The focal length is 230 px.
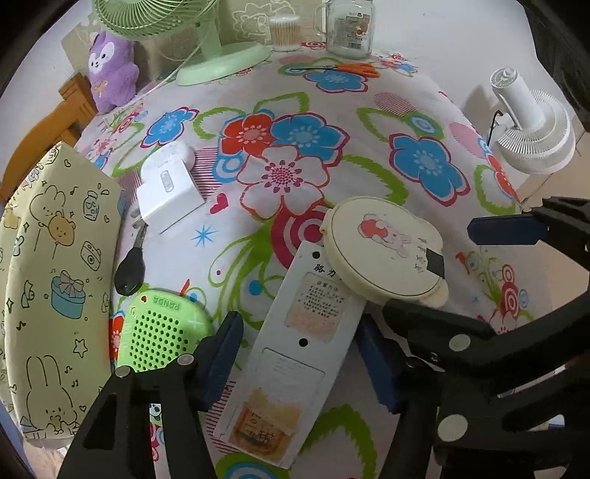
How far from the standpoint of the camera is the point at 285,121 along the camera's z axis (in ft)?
0.622

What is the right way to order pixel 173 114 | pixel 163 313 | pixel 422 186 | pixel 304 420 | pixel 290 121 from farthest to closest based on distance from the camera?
pixel 173 114, pixel 290 121, pixel 422 186, pixel 163 313, pixel 304 420

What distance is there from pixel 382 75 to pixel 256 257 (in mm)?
318

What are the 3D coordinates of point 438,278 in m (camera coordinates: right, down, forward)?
(0.076, 0.011, 0.105)

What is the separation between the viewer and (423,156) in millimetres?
168

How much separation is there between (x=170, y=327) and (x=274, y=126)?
0.619 ft

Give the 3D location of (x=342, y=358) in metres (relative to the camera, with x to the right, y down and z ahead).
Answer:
(0.021, 0.048, 0.099)

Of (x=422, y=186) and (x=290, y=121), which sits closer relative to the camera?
(x=422, y=186)

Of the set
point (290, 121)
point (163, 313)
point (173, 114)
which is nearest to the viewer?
point (163, 313)

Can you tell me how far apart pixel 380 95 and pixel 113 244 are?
32.0cm

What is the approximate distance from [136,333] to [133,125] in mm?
303

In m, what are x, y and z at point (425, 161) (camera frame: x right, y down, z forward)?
(0.114, -0.086, 0.165)

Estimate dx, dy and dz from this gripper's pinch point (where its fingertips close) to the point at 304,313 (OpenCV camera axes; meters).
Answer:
(0.004, -0.008, -0.023)

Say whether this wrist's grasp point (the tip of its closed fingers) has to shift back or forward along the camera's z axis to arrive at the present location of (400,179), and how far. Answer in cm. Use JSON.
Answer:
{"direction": "forward", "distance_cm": 2.7}

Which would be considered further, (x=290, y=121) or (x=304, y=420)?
(x=290, y=121)

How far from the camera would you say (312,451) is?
9.5cm

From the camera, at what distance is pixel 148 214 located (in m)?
0.132

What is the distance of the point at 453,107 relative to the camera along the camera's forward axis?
207mm

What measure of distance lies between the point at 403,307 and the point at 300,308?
49 millimetres

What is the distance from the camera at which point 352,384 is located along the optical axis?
11.0cm

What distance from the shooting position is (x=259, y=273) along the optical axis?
137 millimetres

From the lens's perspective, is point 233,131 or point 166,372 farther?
point 233,131

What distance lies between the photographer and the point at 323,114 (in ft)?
0.630

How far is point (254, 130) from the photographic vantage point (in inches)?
7.42

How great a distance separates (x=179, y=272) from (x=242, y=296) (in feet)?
0.166

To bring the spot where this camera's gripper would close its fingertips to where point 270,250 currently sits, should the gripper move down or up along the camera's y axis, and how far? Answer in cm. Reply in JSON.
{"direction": "up", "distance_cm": 3.9}

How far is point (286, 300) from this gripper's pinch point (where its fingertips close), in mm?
24
